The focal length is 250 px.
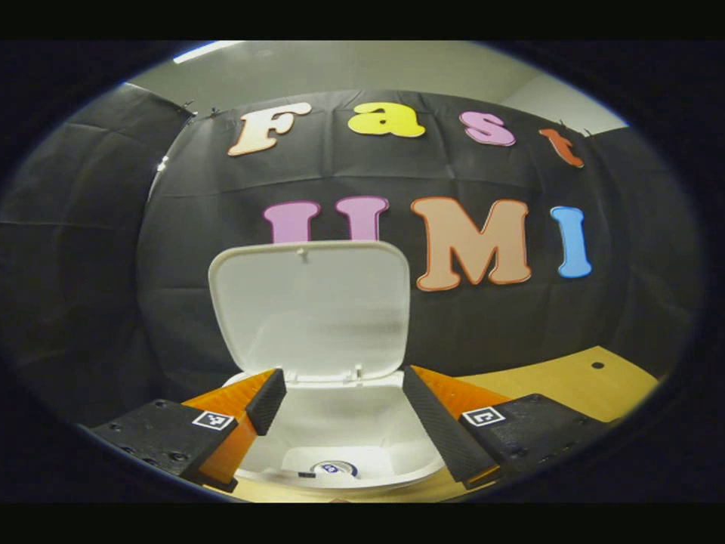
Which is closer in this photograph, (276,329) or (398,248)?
(276,329)

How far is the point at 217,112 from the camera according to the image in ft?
1.924

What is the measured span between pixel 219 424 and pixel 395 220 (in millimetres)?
565

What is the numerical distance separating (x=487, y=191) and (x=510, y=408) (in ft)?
2.044

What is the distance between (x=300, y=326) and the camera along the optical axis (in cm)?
23.3

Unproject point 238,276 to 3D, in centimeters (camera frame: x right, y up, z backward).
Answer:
(-12.0, -0.4, -20.9)

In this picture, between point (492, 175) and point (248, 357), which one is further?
point (492, 175)

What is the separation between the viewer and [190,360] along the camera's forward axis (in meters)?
0.628

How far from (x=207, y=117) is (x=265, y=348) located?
0.988 m

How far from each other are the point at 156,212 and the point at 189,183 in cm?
18.6

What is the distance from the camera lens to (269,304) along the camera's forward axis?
0.728 ft

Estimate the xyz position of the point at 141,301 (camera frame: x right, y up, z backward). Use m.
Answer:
(-0.815, -0.122, -0.592)

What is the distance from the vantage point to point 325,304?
0.229 metres

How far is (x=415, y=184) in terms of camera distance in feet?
1.824

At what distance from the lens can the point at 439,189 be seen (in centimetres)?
55.1

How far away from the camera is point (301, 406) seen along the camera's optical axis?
0.801 feet

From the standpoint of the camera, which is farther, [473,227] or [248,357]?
[473,227]
